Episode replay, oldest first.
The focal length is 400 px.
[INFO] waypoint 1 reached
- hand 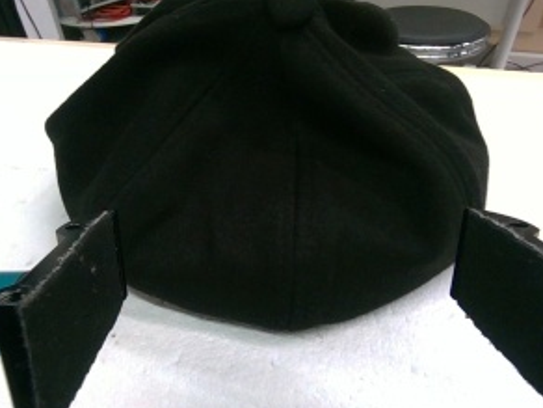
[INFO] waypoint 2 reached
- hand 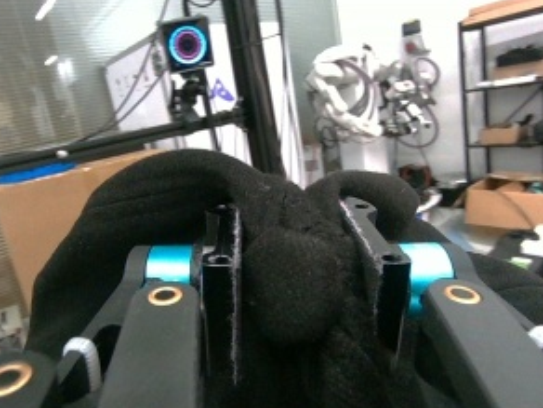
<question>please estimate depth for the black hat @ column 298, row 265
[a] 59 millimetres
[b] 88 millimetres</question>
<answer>b</answer>
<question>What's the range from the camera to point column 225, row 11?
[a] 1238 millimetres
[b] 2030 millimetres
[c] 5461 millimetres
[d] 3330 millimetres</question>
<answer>a</answer>
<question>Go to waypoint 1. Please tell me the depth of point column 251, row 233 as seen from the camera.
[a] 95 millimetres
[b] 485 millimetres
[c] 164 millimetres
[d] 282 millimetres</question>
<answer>c</answer>
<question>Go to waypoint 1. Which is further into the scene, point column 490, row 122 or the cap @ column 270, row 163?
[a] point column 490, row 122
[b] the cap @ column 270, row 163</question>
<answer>a</answer>
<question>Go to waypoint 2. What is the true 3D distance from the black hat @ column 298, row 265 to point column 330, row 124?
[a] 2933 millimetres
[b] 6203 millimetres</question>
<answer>a</answer>
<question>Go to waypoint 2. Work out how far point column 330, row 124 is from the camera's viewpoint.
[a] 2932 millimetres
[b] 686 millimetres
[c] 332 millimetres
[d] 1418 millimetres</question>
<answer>a</answer>
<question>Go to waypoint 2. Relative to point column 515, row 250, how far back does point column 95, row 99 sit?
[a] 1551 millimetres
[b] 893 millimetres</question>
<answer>b</answer>
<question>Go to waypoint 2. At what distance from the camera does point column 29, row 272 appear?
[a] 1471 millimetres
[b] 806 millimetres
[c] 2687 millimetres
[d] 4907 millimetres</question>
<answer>a</answer>
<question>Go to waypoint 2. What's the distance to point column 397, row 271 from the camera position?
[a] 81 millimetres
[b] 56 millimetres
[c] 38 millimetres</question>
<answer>a</answer>
